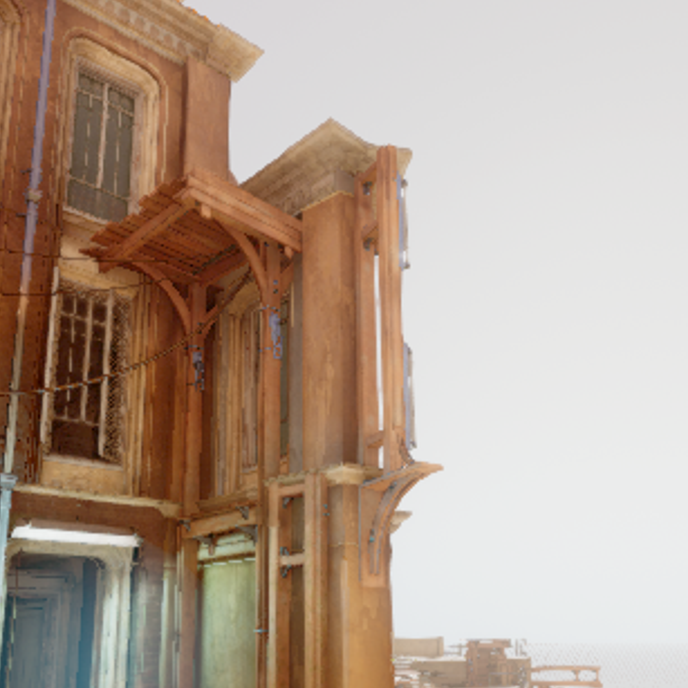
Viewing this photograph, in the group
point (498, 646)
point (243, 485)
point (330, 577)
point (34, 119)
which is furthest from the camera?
point (498, 646)

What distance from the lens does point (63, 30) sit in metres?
12.2

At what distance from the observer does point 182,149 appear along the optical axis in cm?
1281

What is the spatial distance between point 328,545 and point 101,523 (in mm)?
3453

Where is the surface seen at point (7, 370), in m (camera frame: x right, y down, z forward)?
(-4.47, 0.43, 9.71)

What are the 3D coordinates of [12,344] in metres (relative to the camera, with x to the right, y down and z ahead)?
(-4.45, 0.08, 9.88)

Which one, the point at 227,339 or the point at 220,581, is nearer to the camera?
the point at 220,581

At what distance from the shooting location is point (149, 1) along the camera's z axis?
515 inches

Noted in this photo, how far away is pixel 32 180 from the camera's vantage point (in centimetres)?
1070

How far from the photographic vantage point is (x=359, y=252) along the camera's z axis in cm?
974

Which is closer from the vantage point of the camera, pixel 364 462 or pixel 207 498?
pixel 364 462

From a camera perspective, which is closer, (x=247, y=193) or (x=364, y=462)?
(x=364, y=462)

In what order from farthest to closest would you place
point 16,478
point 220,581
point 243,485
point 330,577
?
point 243,485 > point 220,581 > point 16,478 > point 330,577

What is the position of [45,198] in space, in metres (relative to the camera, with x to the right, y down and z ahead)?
(-4.29, -1.97, 10.98)

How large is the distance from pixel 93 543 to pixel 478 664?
2804 cm

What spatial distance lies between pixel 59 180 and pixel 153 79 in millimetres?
2817

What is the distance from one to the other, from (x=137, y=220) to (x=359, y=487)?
4925 mm

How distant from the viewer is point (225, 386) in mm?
11315

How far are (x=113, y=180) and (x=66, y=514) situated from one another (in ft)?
18.6

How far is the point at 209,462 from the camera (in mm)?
10955

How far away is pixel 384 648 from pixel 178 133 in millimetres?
9247

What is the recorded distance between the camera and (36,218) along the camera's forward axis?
10.7 metres

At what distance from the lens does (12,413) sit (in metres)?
9.34
